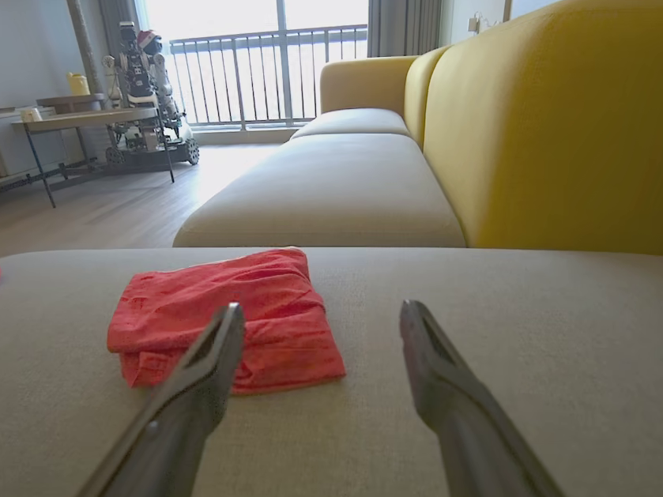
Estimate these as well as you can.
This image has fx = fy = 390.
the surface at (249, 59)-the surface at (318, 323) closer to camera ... surface at (318, 323)
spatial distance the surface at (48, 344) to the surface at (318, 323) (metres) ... 0.25
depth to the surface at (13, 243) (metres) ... 1.68
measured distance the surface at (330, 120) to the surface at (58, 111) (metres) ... 2.05
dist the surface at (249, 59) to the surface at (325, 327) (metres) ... 4.20
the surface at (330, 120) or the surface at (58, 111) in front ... surface at (330, 120)
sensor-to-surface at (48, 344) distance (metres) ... 0.34
